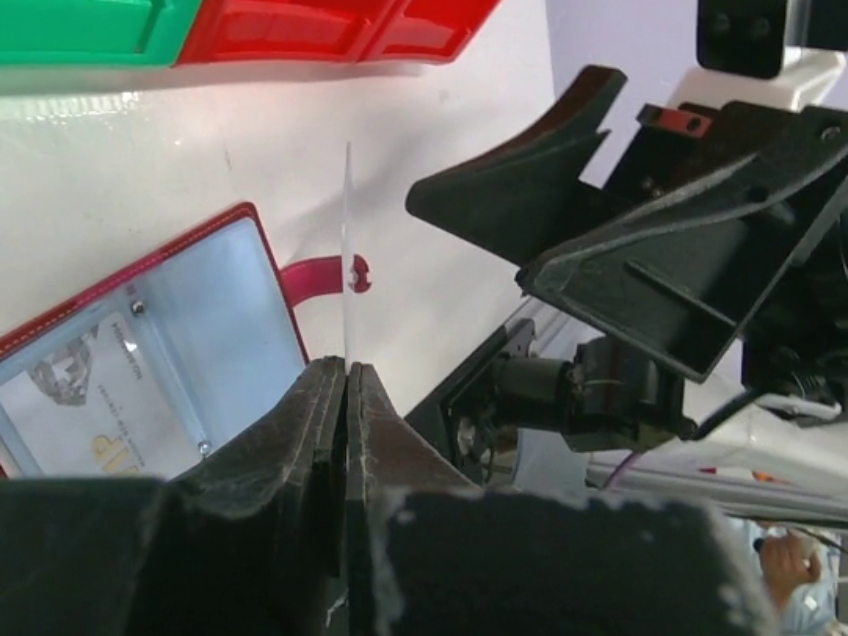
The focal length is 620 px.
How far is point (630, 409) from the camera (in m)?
0.437
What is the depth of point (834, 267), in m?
0.254
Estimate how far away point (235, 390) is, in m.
0.281
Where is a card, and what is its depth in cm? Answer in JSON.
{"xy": [88, 412], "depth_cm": 22.2}
